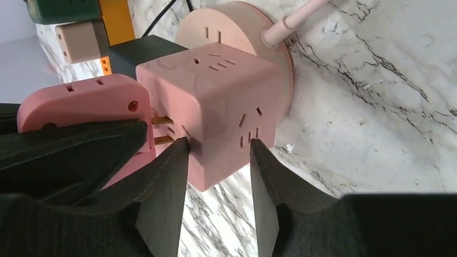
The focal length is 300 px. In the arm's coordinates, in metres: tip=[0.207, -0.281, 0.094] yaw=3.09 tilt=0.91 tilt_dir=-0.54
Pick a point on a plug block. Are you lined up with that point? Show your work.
Plug block: pixel (217, 91)
Going straight down, the gripper lands at: (221, 144)
Error right in the image ≈ -0.004 m
Error up in the image ≈ 0.028 m
Image right, in the arm's axes = (cos(yaw), sin(yaw)) = (cos(3.09), sin(3.09)) = (-0.999, 0.052)
Image up, in the arm's axes = (-sin(yaw), cos(yaw)) = (-0.052, -0.999)
Move = error right · image right + error up · image up = -0.004 · (-0.999, 0.052) + 0.028 · (-0.052, -0.999) = (0.003, -0.028) m
New position = tip + move = (0.207, -0.281) + (0.003, -0.028) = (0.210, -0.309) m
Distance to move = √(0.003² + (-0.028)²) = 0.028 m
Lined up (within 0.02 m)? 0.028 ≥ 0.02, so no
